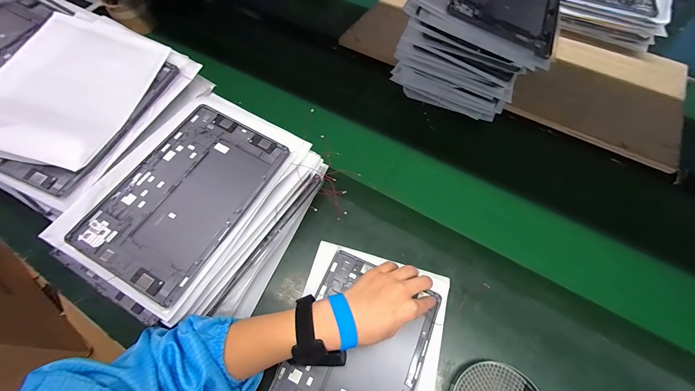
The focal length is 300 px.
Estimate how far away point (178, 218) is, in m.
0.41
